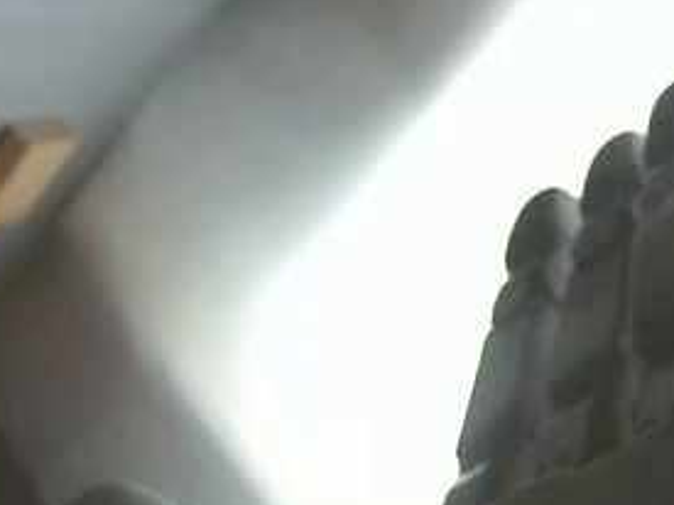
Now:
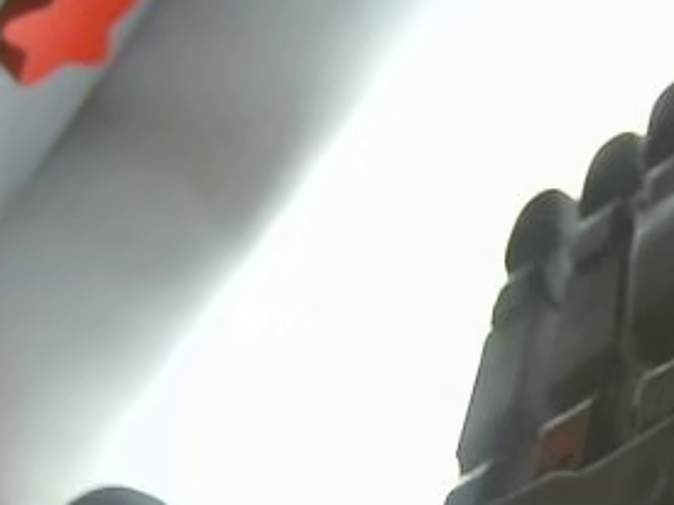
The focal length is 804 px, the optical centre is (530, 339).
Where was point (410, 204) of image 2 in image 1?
[607, 64]
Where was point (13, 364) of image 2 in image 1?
[181, 205]
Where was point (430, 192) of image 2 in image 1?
[631, 51]
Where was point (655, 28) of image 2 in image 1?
out of view
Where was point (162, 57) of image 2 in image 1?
out of view
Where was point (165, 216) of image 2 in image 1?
[347, 61]
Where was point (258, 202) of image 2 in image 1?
[445, 51]
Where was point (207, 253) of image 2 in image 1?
[386, 104]
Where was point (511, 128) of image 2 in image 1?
out of view
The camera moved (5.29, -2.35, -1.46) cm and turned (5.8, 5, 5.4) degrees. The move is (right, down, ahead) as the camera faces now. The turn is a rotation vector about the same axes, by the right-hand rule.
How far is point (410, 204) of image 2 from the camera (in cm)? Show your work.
In image 1: (607, 64)
Lens distortion: small
Corrected for the turn = (607, 64) rotated by (-5.8, -5, -5.4) degrees = (514, 150)
Shift in x = 514 - 410 = 104 px
Pixels from centre = 514 - 530 = -16 px
Depth = (focal length * move right - pixels from centre * move ahead) / shift = (804 * 5.29 - (-16) * (-1.46)) / 104 = (4253.16 - 23.36) / 104 = 4229.8 / 104 = 40.7 cm
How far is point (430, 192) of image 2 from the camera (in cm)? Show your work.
In image 1: (631, 51)
Lens distortion: small
Corrected for the turn = (631, 51) rotated by (-5.8, -5, -5.4) degrees = (536, 137)
Shift in x = 536 - 430 = 106 px
Pixels from centre = 536 - 530 = 6 px
Depth = (focal length * move right - pixels from centre * move ahead) / shift = (804 * 5.29 - 6 * (-1.46)) / 106 = (4253.16 - (-8.76)) / 106 = 4261.92 / 106 = 40.2 cm
